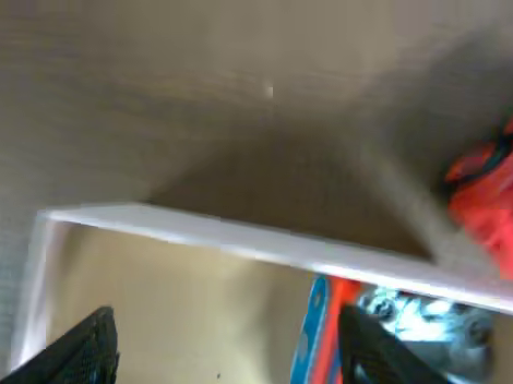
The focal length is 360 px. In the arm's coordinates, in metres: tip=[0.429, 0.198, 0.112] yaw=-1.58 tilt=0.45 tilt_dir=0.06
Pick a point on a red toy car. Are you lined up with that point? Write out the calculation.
Red toy car: at (508, 181)
Spot straight below the gripper: (224, 256)
Error right in the picture ≈ 0.135 m
Error up in the picture ≈ 0.044 m
Picture right, in the arm's axes = (cos(yaw), sin(yaw)) = (cos(-1.58), sin(-1.58)) = (-0.009, -1.000)
Picture up, in the arm's axes = (-sin(yaw), cos(yaw)) = (1.000, -0.009)
Move = error right * picture right + error up * picture up = 0.135 * (-0.009, -1.000) + 0.044 * (1.000, -0.009) = (0.043, -0.135) m
Target = tip + move = (0.429, 0.198) + (0.043, -0.135) = (0.472, 0.063) m
Length of the move = sqrt(0.043^2 + (-0.135)^2) = 0.142 m
Lined up (within 0.02 m)? 0.142 >= 0.02, so no
